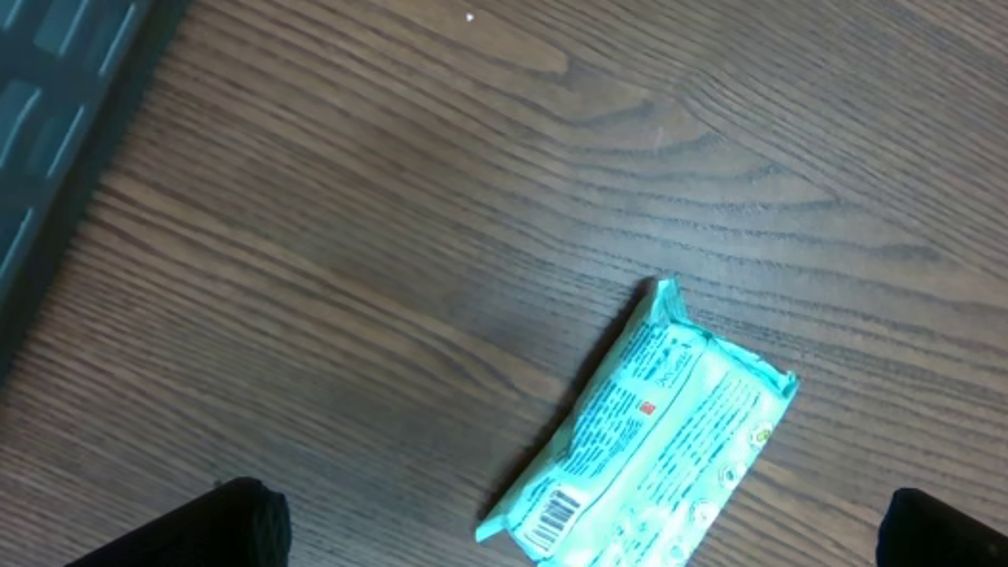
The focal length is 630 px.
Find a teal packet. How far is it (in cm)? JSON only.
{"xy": [611, 504], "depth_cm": 24.6}
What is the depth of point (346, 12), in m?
0.250
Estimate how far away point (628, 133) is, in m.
0.264
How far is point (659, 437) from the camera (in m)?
0.244
